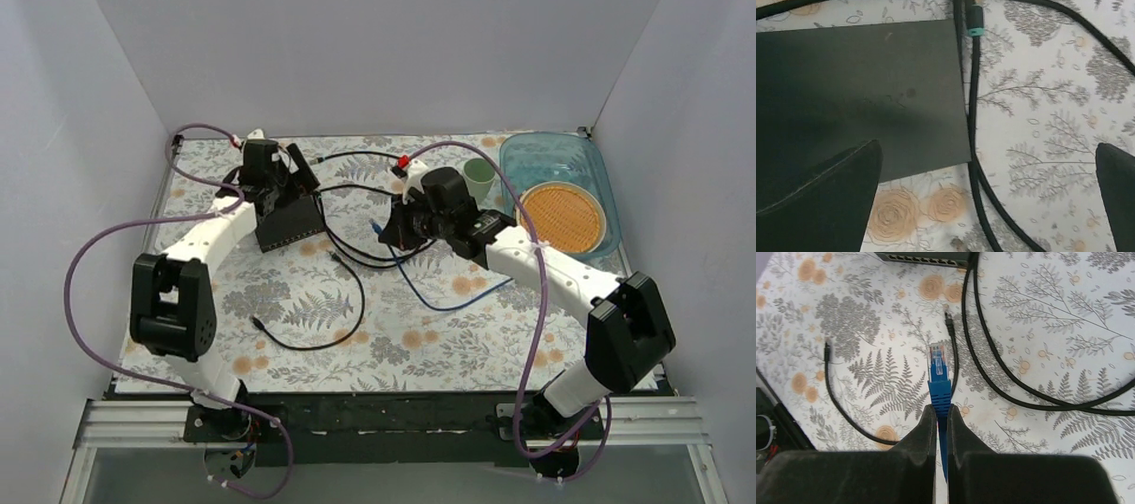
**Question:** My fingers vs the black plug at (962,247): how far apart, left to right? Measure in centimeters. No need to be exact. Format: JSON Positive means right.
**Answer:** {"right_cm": -2}

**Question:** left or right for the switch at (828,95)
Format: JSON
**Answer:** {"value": "left"}

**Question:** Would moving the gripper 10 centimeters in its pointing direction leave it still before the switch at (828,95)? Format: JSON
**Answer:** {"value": false}

